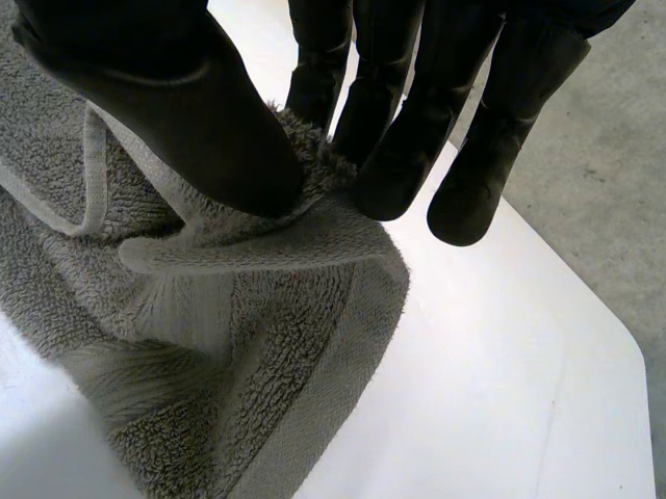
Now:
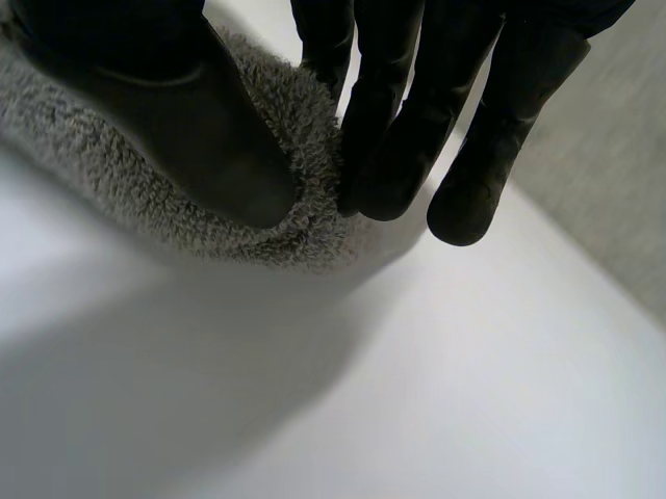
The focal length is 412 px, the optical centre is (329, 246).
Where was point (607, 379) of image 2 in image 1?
[463, 305]
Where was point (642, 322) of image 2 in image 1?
[546, 265]
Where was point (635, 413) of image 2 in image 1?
[480, 331]
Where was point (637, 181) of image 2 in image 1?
[553, 136]
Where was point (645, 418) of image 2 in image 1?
[491, 335]
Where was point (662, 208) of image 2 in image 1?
[574, 161]
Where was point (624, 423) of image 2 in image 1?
[462, 337]
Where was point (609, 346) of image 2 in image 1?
[484, 281]
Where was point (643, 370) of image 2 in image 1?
[516, 301]
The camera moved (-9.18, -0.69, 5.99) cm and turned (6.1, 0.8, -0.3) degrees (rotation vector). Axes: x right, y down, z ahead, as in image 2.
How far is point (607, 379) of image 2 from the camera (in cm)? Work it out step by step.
Same point in image 1: (463, 305)
Lens distortion: small
Without the rotation = (463, 305) rotated by (-6.1, -0.8, 0.3) degrees = (459, 351)
Shift in x = 459 - 607 = -148 px
Pixels from centre = 459 - 329 = 130 px
Depth = (focal length · move right - pixels from centre · move ahead) / shift = (412 · (-9.18) - 130 · 5.99) / (-148) = (-3782.16 - 778.7) / (-148) = -4560.86 / (-148) = 30.8 cm
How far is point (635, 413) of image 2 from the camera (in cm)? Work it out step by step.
Same point in image 1: (480, 331)
Lens distortion: small
Without the rotation = (480, 331) rotated by (-6.1, -0.8, 0.3) degrees = (477, 378)
Shift in x = 477 - 635 = -158 px
Pixels from centre = 477 - 329 = 148 px
Depth = (focal length · move right - pixels from centre · move ahead) / shift = (412 · (-9.18) - 148 · 5.99) / (-158) = (-3782.16 - 886.52) / (-158) = -4668.68 / (-158) = 29.5 cm
